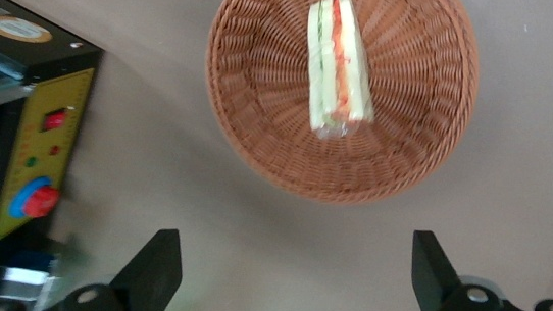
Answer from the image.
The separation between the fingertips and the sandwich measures 23.4 centimetres.
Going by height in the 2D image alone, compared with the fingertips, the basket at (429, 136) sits higher.
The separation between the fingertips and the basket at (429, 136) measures 31.1 centimetres.
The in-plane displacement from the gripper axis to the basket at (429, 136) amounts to 12.7 centimetres right and 2.5 centimetres down.
